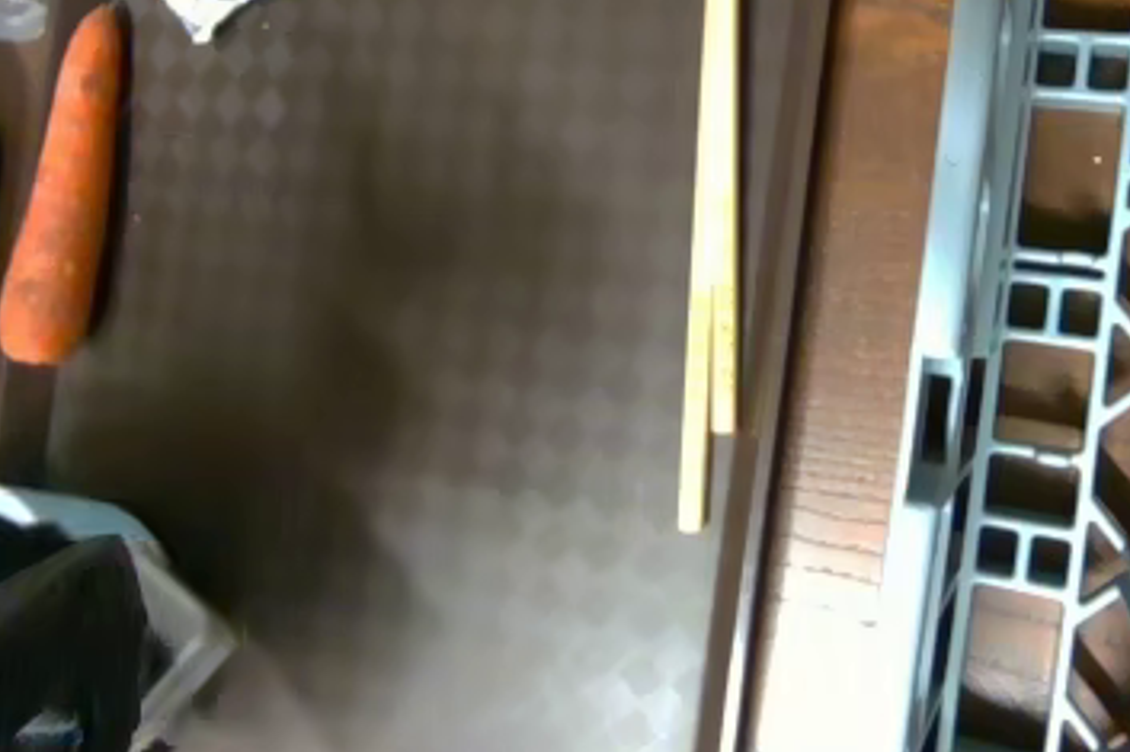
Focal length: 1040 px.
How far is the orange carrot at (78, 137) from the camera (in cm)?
38.5
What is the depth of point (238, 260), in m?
0.377
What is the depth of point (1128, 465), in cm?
28.6
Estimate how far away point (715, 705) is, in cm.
31.6
